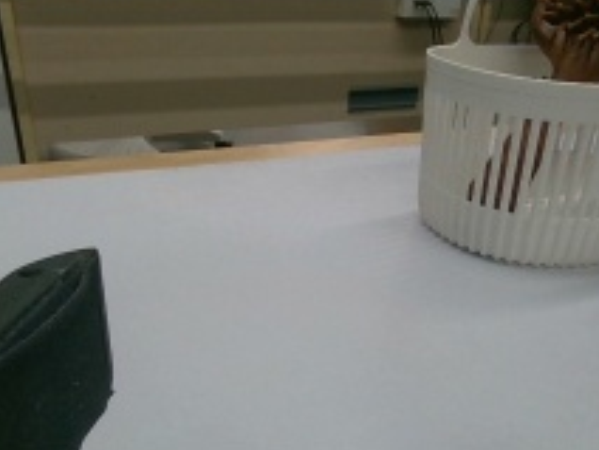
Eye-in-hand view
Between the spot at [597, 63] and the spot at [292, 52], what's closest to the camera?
the spot at [597, 63]
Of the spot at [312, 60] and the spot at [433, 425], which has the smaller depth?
the spot at [433, 425]
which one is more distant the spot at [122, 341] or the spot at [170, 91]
the spot at [170, 91]
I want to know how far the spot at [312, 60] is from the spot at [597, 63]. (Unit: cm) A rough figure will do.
128cm
